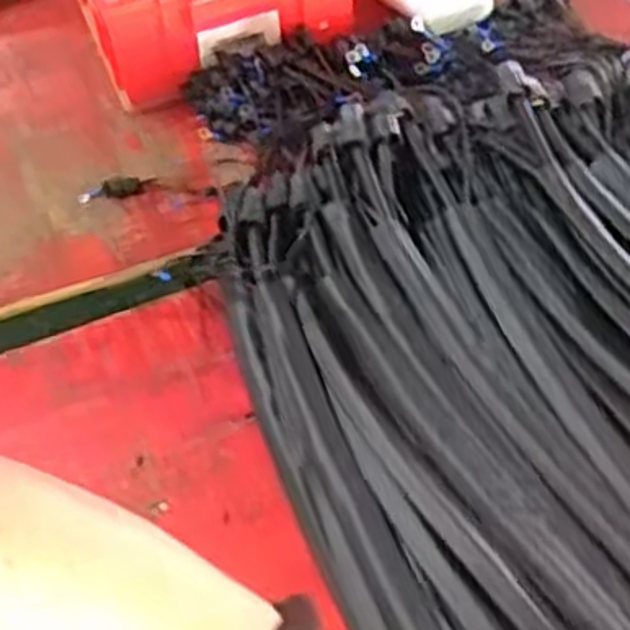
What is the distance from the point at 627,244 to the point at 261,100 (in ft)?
1.475

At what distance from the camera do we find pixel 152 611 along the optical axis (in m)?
0.387

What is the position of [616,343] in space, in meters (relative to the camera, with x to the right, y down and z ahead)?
(0.242, 0.023, 0.849)

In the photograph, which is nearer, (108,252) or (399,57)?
(108,252)

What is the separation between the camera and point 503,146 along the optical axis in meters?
0.959

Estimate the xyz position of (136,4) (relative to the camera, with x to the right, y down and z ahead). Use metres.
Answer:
(-0.189, -0.329, 1.081)

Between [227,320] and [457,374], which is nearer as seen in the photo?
[457,374]

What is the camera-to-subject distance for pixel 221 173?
1.100 meters

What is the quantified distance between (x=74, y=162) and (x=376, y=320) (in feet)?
1.403

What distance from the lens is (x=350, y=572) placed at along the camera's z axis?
2.488 feet

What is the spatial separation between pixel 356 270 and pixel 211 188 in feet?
0.780

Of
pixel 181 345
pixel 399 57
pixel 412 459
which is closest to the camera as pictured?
pixel 412 459

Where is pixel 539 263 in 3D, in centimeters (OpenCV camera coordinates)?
(19.2, -4.4, 89.8)

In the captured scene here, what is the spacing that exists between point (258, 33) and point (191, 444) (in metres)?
0.530

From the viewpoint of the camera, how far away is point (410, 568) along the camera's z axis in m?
0.752

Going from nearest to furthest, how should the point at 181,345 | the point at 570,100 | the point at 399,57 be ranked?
the point at 181,345 < the point at 570,100 < the point at 399,57

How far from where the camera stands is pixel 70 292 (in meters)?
0.987

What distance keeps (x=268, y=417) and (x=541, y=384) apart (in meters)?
0.223

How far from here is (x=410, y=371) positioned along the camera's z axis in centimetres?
82.7

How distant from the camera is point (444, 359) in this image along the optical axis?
831 mm

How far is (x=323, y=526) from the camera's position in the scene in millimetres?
782

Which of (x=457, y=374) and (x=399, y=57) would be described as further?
(x=399, y=57)

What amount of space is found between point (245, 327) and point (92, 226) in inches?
9.80
